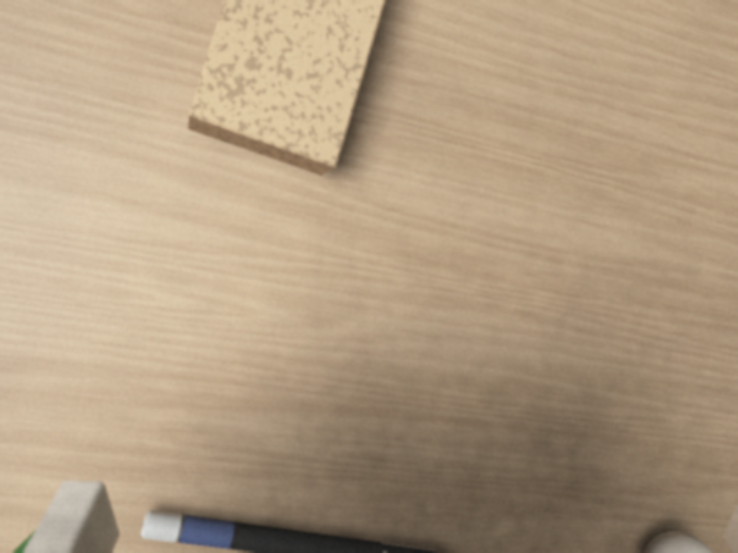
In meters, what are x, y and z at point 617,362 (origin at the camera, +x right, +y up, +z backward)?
(0.095, -0.033, -0.233)

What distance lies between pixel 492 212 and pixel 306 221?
6.6cm

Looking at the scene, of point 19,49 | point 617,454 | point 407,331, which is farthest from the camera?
point 617,454

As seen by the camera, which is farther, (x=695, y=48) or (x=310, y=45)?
(x=695, y=48)

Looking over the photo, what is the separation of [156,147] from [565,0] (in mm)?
152

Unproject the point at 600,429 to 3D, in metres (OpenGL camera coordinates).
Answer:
(0.088, -0.058, -0.232)

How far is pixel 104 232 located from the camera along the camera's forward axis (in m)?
0.18

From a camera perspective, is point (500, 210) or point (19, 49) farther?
point (500, 210)

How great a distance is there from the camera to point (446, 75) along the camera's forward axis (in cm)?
20.8

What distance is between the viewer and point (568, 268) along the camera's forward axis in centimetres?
22.5

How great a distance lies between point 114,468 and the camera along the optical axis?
183mm

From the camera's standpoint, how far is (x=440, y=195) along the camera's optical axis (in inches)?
8.25

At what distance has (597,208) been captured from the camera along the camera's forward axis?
228 millimetres

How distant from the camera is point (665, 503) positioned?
243mm

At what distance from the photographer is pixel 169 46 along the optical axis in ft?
0.60

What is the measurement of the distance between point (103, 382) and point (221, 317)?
39mm

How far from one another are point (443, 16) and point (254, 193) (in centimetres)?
8.8

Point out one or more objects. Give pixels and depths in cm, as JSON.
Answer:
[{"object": "pen", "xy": [257, 536], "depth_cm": 18.9}, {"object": "box", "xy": [286, 77], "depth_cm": 17.1}]
